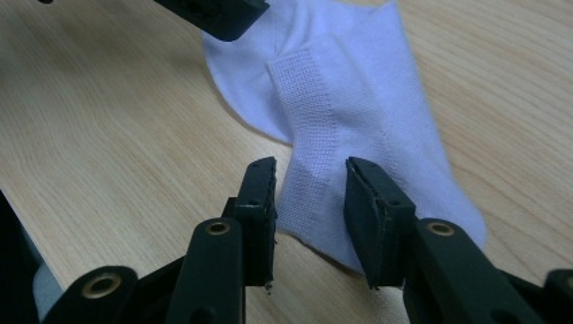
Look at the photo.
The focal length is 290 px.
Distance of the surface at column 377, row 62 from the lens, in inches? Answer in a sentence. The surface at column 377, row 62 is at a depth of 4.6 inches.
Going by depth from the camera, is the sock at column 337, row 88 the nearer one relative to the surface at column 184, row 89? Yes
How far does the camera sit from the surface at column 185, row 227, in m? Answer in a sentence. The distance between the lens and the surface at column 185, row 227 is 0.114 meters.
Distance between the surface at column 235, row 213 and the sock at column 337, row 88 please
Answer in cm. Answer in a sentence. The Euclidean distance from the surface at column 235, row 213 to the sock at column 337, row 88 measures 6.1 centimeters.
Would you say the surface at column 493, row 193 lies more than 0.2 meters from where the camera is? No
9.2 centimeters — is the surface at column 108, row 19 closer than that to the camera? No
